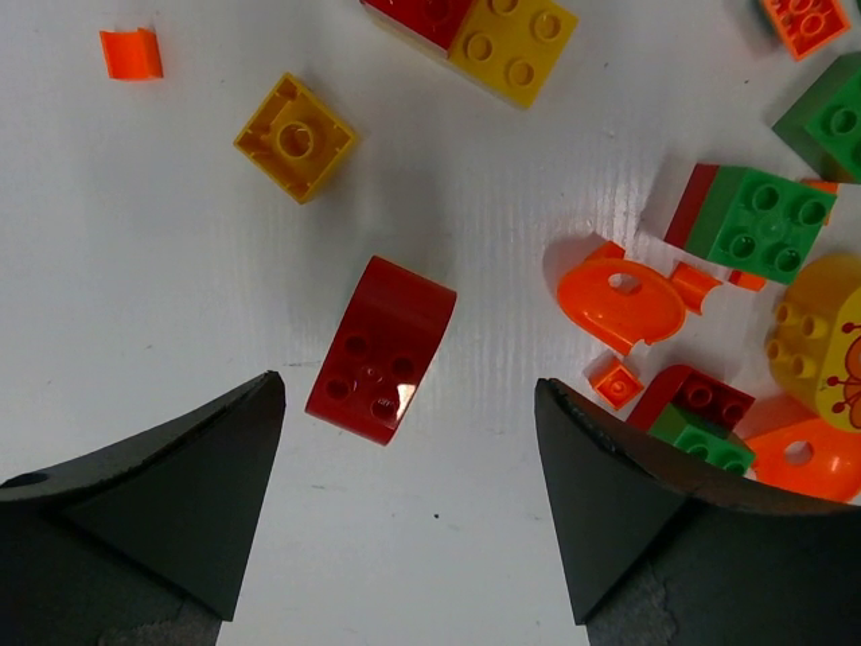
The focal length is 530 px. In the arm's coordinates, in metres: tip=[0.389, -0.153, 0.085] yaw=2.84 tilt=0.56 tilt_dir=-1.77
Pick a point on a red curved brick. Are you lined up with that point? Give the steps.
Red curved brick: pixel (381, 346)
Spot straight below the gripper: (415, 360)
Error right in the image ~ -0.011 m
Error up in the image ~ 0.005 m
Image right, in the arm's axes = (cos(yaw), sin(yaw)) = (cos(2.84), sin(2.84)) = (-0.955, 0.297)
Image up, in the arm's axes = (-sin(yaw), cos(yaw)) = (-0.297, -0.955)
Move = error right * image right + error up * image up = -0.011 * (-0.955, 0.297) + 0.005 * (-0.297, -0.955) = (0.009, -0.008) m
New position = tip + move = (0.389, -0.153) + (0.009, -0.008) = (0.398, -0.161) m
Distance to move = sqrt(0.009**2 + (-0.008)**2) = 0.012 m
Lined up (within 0.02 m)? 0.012 < 0.02, so yes
